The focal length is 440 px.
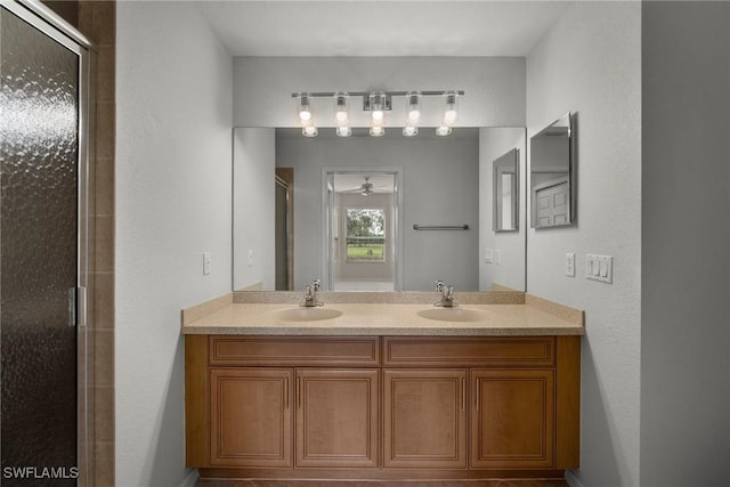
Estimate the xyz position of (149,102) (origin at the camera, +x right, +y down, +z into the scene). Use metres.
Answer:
(-0.84, -0.55, 1.71)

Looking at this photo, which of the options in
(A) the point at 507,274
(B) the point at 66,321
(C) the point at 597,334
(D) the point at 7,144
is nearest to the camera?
(D) the point at 7,144

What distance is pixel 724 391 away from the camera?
1561mm

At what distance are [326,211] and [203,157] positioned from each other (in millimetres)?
828

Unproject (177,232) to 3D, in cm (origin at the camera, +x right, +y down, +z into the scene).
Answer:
(-82, -5, 192)

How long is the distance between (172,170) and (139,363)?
0.80 metres

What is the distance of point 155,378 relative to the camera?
1793 millimetres

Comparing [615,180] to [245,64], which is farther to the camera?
[245,64]

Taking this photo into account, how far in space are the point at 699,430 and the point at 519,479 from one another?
2.95ft

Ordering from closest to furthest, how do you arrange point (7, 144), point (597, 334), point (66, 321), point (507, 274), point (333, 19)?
1. point (7, 144)
2. point (66, 321)
3. point (597, 334)
4. point (333, 19)
5. point (507, 274)

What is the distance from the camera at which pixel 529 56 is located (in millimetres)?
2633

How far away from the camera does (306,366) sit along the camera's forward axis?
2.10 metres

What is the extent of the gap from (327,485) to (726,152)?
2.15m

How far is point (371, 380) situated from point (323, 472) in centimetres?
51

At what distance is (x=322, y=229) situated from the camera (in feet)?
9.14

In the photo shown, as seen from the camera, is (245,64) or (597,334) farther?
(245,64)

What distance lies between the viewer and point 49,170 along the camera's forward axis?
1354 millimetres

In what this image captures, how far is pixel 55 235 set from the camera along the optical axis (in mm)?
1390

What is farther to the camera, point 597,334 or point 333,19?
point 333,19

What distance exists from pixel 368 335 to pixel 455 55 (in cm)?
177

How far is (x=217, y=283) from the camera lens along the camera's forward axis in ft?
8.07

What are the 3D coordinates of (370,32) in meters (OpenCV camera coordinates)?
(0.03, -1.15, 2.39)

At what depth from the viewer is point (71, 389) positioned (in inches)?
57.9
